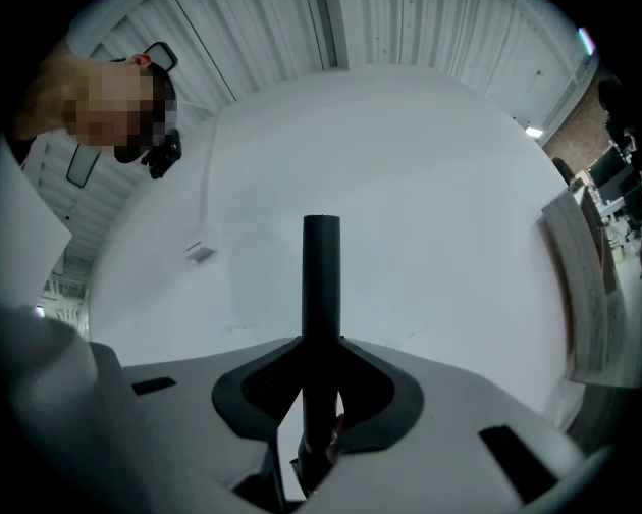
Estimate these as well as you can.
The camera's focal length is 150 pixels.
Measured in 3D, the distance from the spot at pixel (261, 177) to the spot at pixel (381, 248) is 16 in.
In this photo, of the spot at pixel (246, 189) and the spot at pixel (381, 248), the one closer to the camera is the spot at pixel (381, 248).
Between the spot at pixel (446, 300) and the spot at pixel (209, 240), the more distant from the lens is the spot at pixel (209, 240).
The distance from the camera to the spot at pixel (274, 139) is 19 in.
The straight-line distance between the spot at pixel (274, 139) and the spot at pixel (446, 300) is 29 in.
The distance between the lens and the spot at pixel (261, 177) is 17 in.
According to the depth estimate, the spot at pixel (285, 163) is 17 in from the camera.
